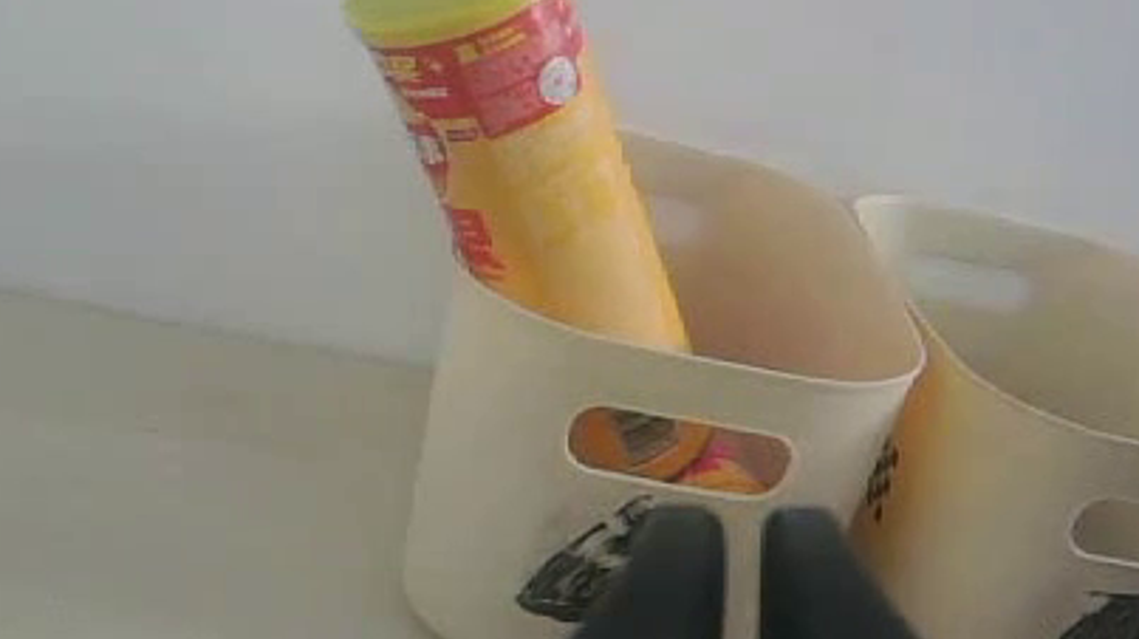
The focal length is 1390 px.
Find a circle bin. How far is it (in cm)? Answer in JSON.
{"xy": [784, 253], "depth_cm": 64.8}
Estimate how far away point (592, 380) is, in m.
0.445
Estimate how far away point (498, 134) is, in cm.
42.8
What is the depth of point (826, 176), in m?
0.682
